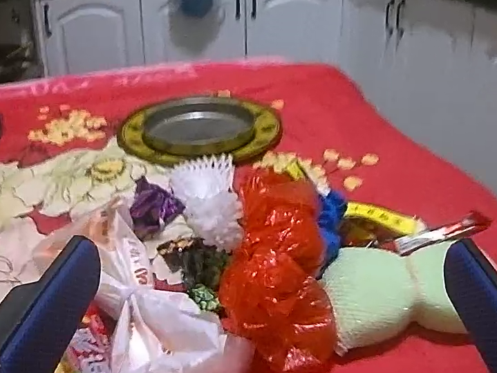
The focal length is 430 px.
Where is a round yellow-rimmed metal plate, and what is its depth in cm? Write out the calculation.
Pixel: (200, 128)
Endpoints: (117, 134), (282, 126)
Size in the image = √((282 - 117)² + (134 - 126)²) = 165 px
Real size ≈ 19.9 cm
Distance = focal length · real size / size in the image = 430 · 19.9 / 165 = 51.9 cm
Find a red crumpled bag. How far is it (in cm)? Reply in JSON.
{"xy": [276, 273], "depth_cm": 21.2}
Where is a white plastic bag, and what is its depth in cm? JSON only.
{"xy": [166, 335], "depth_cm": 19.2}
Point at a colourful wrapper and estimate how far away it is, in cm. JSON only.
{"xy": [90, 370], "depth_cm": 18.2}
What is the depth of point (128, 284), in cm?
23.1
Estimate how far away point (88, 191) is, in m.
0.377
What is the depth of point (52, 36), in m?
1.500
